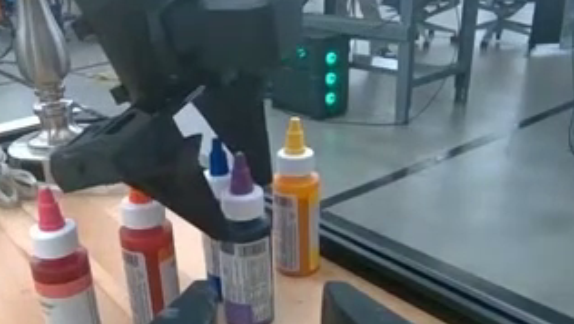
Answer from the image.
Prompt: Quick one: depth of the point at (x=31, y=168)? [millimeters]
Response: 652

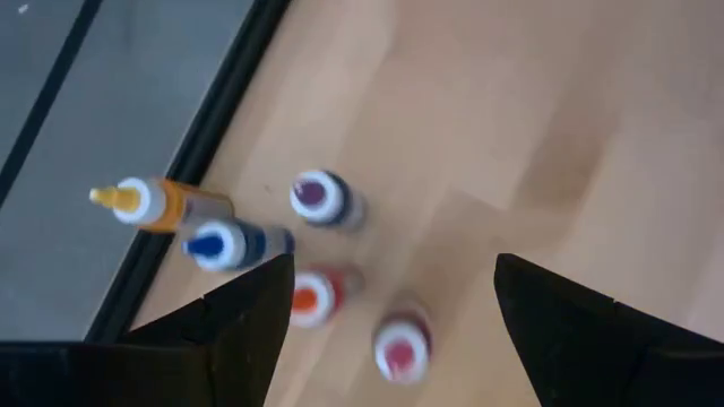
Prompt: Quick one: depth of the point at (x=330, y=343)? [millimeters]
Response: 294

